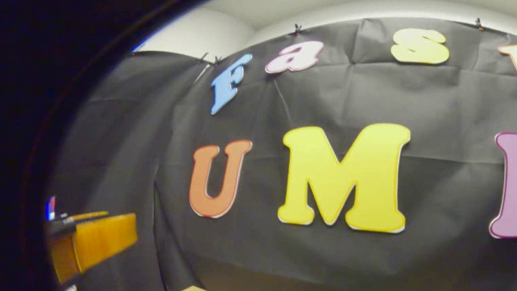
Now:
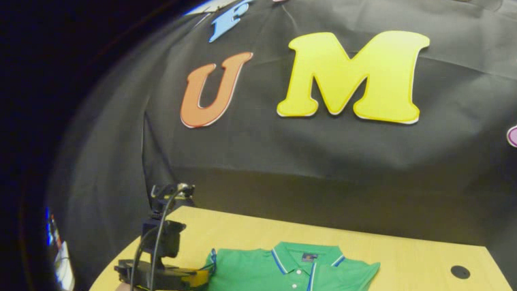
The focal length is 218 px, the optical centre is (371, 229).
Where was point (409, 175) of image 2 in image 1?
[400, 278]
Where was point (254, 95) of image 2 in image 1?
[256, 192]
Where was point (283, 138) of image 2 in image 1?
[286, 243]
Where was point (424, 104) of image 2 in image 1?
[408, 210]
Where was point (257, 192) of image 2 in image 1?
[264, 288]
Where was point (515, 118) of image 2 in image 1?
[495, 209]
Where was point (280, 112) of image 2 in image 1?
[281, 217]
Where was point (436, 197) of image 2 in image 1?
out of view
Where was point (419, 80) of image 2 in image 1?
[403, 183]
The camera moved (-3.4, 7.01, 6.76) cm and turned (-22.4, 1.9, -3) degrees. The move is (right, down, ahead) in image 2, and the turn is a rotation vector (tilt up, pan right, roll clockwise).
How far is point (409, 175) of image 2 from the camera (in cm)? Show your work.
Match in image 1: (400, 278)
Lens distortion: too large to triangulate
Estimated depth ~ 49.7 cm
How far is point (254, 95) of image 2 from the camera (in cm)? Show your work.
Match in image 1: (256, 192)
Lens distortion: too large to triangulate
Estimated depth ~ 41.3 cm
